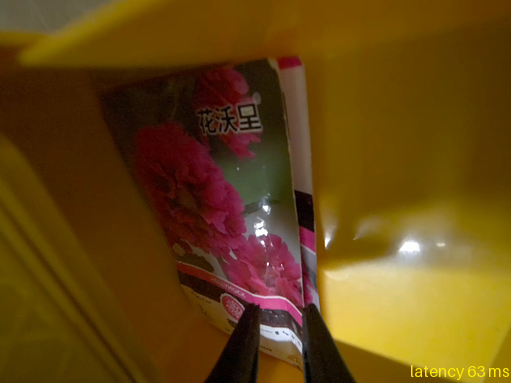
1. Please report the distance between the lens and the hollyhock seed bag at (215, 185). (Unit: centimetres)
The hollyhock seed bag at (215, 185) sits about 10.4 centimeters away.
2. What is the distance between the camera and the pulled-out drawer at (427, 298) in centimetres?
Around 8.7 centimeters.
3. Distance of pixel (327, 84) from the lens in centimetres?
7.4 centimeters.
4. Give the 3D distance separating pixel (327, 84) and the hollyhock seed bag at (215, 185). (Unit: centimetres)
6.3 centimeters or so.
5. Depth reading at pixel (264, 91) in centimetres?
Roughly 7.6 centimeters.
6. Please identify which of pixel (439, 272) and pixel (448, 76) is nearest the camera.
That would be pixel (448, 76).
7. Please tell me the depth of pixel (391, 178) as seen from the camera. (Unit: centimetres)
Depth: 7.5 centimeters.
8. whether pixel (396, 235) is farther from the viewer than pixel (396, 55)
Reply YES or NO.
YES.
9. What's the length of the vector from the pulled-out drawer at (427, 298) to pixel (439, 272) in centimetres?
approx 1.5 centimeters
